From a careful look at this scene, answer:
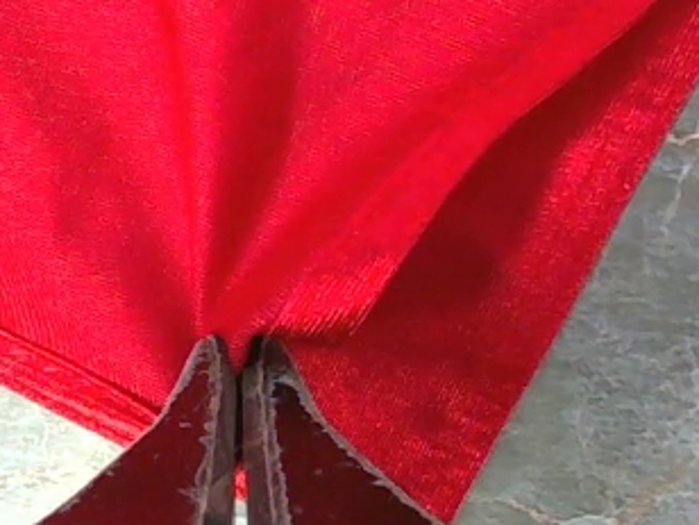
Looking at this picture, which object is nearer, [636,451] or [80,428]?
[636,451]

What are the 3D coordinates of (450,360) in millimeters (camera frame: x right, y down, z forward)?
(15, 14, 149)

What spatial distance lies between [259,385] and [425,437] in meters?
0.04

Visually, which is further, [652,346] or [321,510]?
[652,346]

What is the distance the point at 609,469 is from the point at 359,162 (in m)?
0.06

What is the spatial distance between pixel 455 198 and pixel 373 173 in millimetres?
13

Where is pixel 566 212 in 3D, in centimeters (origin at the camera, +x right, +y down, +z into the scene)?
(3.0, -0.7, 14.3)

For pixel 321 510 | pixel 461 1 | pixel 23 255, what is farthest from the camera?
pixel 23 255

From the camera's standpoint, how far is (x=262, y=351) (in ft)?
0.45

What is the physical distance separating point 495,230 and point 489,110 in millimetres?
17

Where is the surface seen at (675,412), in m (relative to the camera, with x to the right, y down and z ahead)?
(0.047, 0.022, 0.147)

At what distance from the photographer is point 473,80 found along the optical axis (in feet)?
0.47

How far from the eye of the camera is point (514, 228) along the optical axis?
144 millimetres

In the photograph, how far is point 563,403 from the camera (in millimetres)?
150

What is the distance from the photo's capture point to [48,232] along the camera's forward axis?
16.1 cm

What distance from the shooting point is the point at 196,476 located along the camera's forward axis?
9.1cm

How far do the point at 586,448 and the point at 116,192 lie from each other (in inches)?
3.30

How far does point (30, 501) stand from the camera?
0.581ft

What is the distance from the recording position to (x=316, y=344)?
0.14 m

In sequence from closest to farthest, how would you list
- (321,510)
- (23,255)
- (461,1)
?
(321,510) → (461,1) → (23,255)

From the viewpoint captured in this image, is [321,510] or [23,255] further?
[23,255]

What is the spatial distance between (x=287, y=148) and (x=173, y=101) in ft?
0.07

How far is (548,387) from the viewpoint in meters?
0.15
